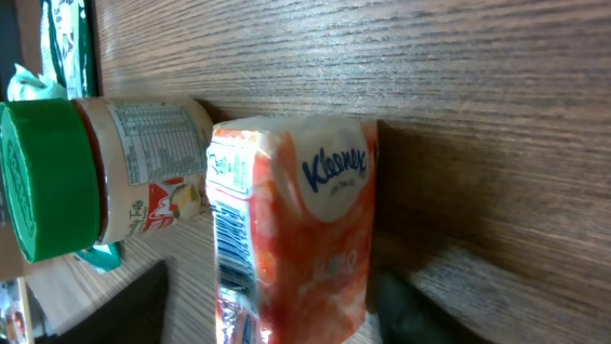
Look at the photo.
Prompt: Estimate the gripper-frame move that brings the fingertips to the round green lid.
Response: Left: 79 mm, then up: 19 mm, then forward: 37 mm.

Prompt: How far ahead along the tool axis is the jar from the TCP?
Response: 46 mm.

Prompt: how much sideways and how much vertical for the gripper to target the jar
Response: Left: 63 mm, then up: 14 mm.

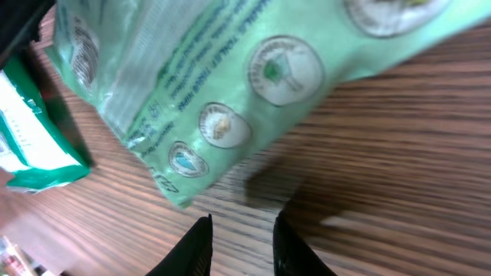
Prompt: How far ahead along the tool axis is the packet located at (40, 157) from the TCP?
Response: 73 mm.

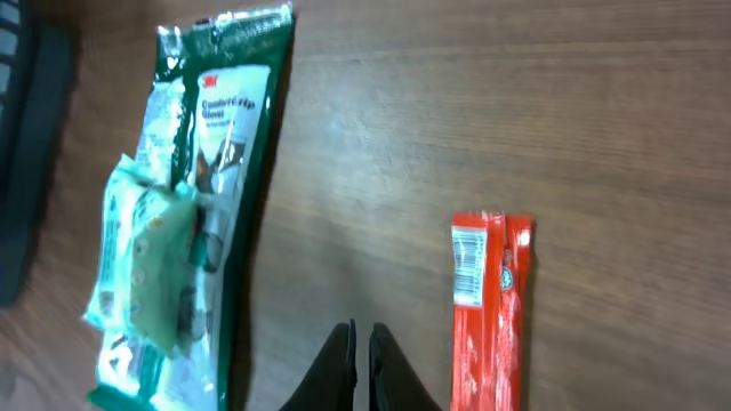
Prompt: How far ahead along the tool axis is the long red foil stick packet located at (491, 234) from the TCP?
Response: 70 mm.

